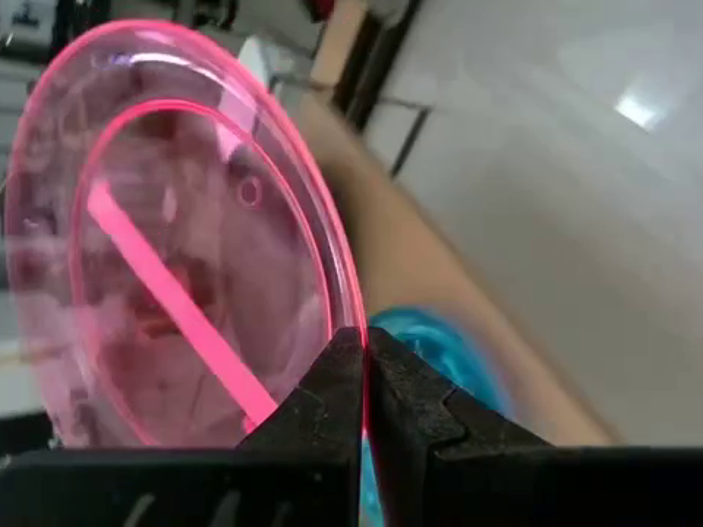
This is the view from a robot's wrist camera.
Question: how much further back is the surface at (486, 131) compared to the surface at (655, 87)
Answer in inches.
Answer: Something like 4.5 in.

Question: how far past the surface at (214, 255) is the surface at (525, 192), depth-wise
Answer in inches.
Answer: I'd say 9.8 in.

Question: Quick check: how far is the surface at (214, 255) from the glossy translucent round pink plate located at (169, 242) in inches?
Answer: ~0.8 in

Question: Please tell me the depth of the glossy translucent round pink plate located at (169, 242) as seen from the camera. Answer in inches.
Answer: Looks like 6.0 in.

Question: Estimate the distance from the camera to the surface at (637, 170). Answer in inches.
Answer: Depth: 12.7 in.

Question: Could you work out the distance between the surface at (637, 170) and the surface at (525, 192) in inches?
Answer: I get 3.4 in.

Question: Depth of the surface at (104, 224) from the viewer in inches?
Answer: About 6.4 in.

